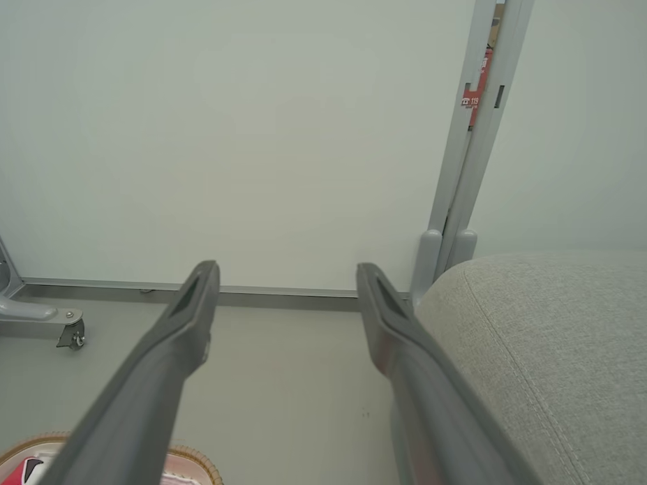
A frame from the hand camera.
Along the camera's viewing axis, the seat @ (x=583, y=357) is 11 in out.
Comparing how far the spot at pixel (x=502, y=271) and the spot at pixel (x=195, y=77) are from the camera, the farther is the spot at pixel (x=195, y=77).
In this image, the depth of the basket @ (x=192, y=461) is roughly 15 in.
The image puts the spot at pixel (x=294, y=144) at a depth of 26 in.
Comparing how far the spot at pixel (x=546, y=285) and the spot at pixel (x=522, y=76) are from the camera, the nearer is the spot at pixel (x=546, y=285).
